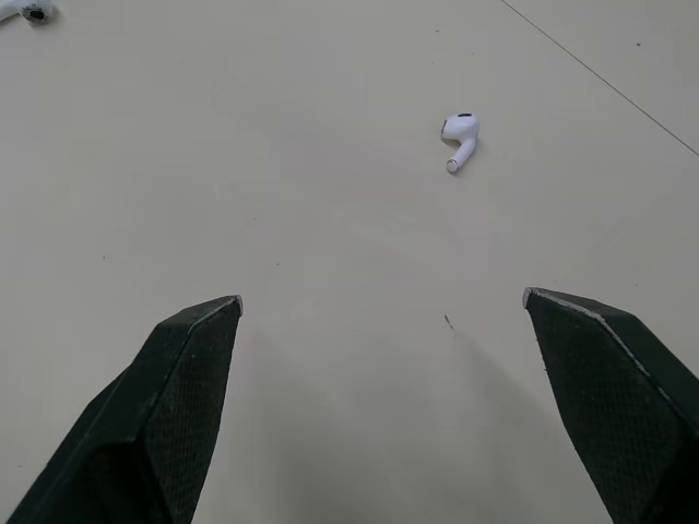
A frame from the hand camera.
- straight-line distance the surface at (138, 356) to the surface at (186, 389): 9mm
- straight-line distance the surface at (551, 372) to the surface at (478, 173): 118mm
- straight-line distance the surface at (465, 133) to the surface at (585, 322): 137mm
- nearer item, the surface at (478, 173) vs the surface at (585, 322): The surface at (585, 322)
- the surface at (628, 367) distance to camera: 66mm
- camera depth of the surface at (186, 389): 69mm
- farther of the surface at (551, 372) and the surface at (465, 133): The surface at (465, 133)
